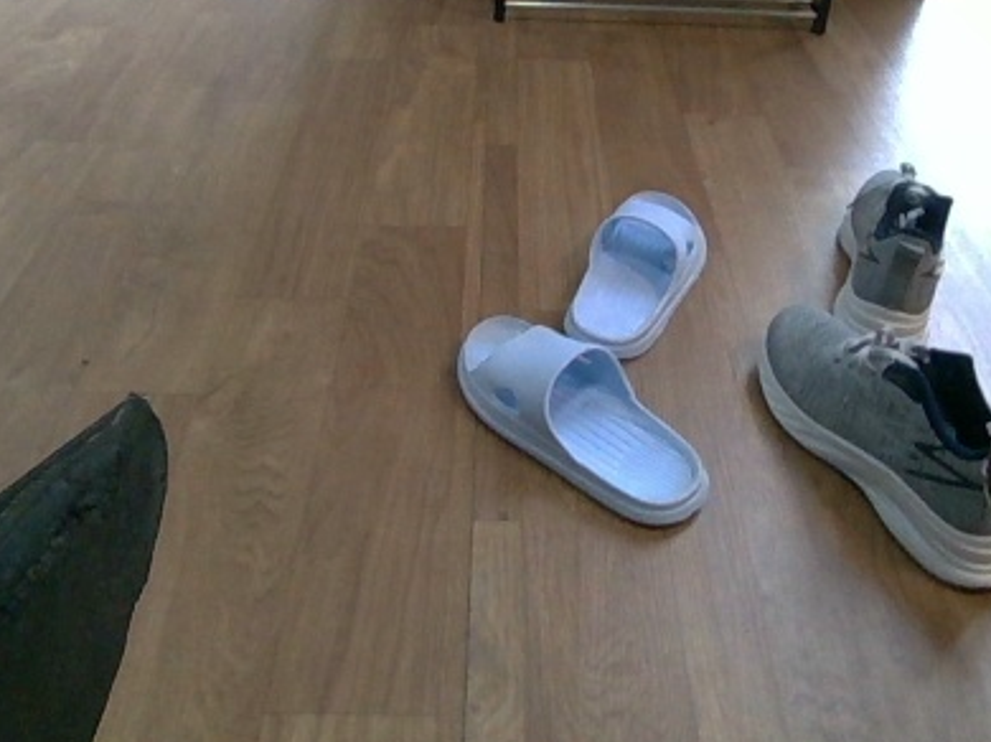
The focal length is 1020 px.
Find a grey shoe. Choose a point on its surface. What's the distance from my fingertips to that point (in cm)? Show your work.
Where the fingertips would meet: pixel (565, 433), depth ~ 10.2 cm
Grey shoe: pixel (893, 410), depth ~ 73.6 cm
Ahead = object depth - fingertip depth = 73.6 - 10.2 = 63.4 cm
Right of the fingertips ~ 29.5 cm
Down from the fingertips ~ 11.7 cm
Distance = sqrt(ahead**2 + right**2 + down**2) = sqrt(63.4**2 + 29.5**2 + 11.7**2) = 70.9 cm
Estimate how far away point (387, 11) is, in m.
1.536
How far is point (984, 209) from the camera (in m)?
1.075
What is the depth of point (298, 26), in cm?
147.4
